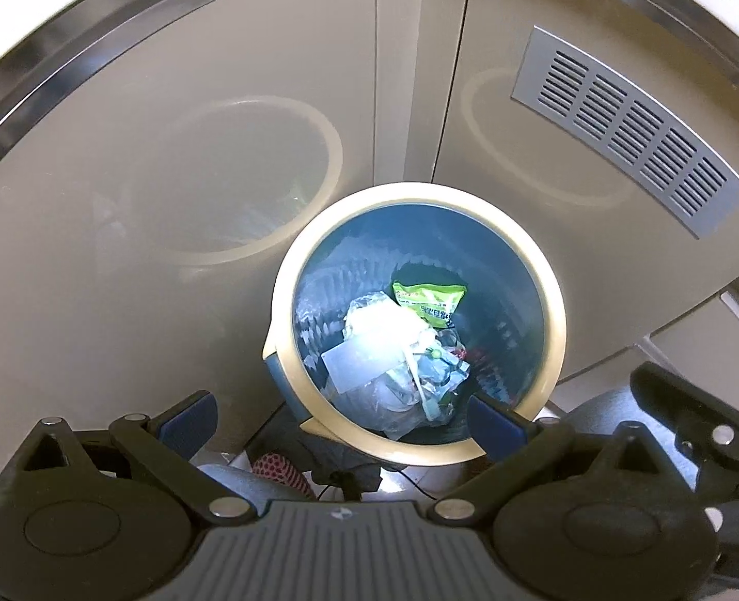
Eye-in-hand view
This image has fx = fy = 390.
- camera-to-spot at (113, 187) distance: 172 millimetres
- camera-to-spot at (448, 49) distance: 313 millimetres
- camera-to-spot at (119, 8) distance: 92 millimetres
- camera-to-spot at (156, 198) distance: 205 millimetres
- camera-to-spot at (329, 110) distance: 291 millimetres
